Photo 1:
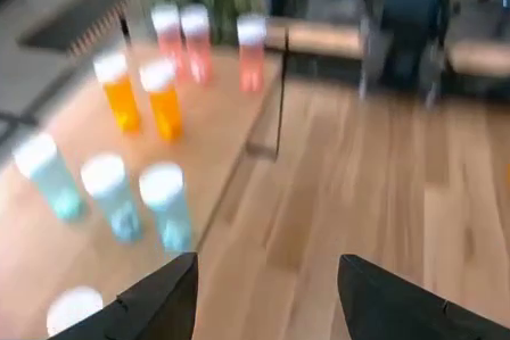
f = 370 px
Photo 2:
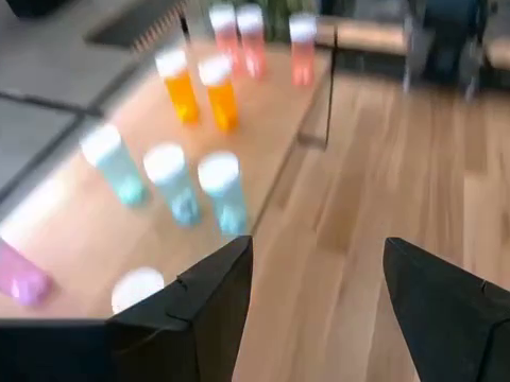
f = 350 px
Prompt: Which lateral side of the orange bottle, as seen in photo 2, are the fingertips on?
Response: Right

